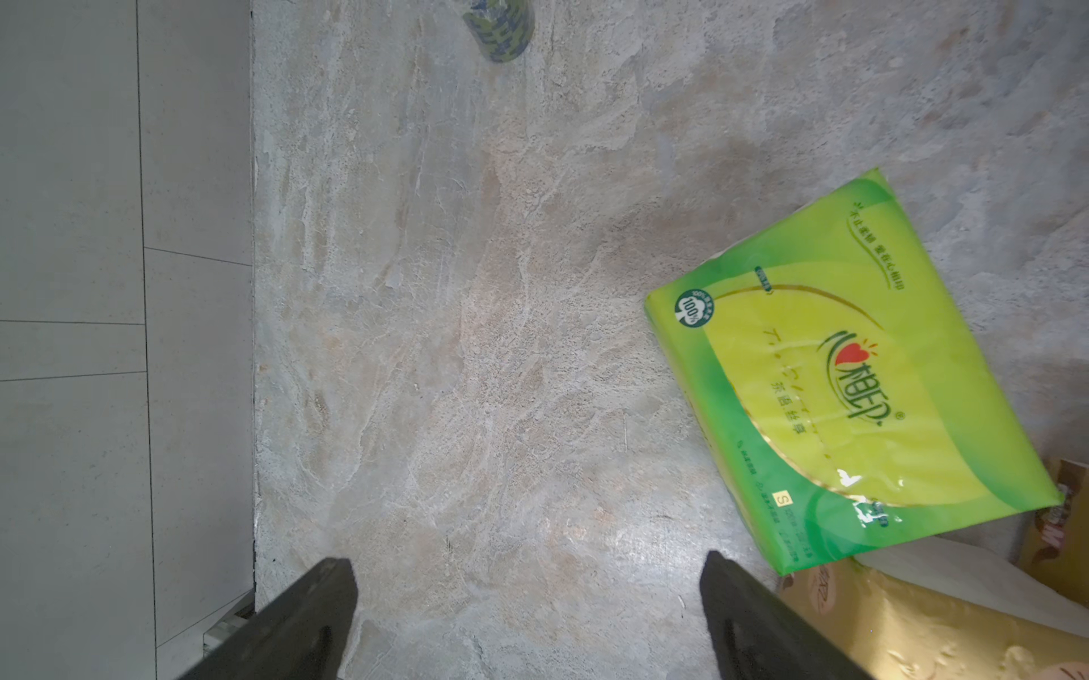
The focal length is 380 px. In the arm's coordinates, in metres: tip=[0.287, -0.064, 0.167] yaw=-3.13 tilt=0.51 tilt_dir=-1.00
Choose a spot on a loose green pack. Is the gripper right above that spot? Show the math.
Loose green pack: pixel (854, 375)
Spot straight below the gripper: (600, 426)
Offset right in the image ≈ 0.104 m
Offset up in the image ≈ 0.041 m
Image right, in the arm's axes = (cos(yaw), sin(yaw)) = (cos(-3.13), sin(-3.13)) = (-1.000, -0.012)
Image up, in the arm's axes = (-sin(yaw), cos(yaw)) = (0.012, -1.000)
Move = offset right · image right + offset up · image up = 0.104 · (-1.000, -0.012) + 0.041 · (0.012, -1.000) = (-0.104, -0.042) m
Target = tip + move = (0.287, -0.064) + (-0.104, -0.042) = (0.183, -0.106) m
Distance to move = √((-0.104)² + (-0.042)²) = 0.112 m
Lined up (within 0.02 m)? 0.112 ≥ 0.02, so no
